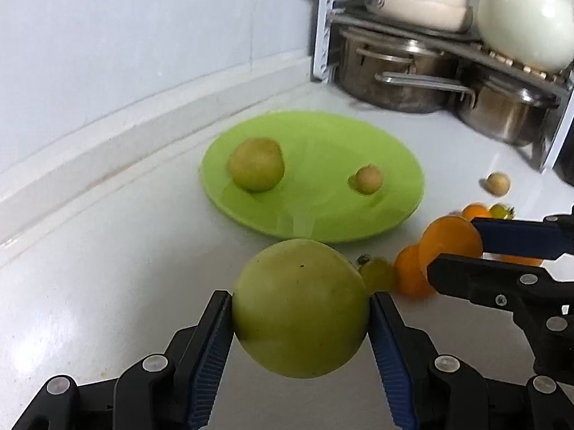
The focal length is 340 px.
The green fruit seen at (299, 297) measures 4.5 centimetres across.
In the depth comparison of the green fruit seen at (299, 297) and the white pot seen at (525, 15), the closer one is the green fruit.
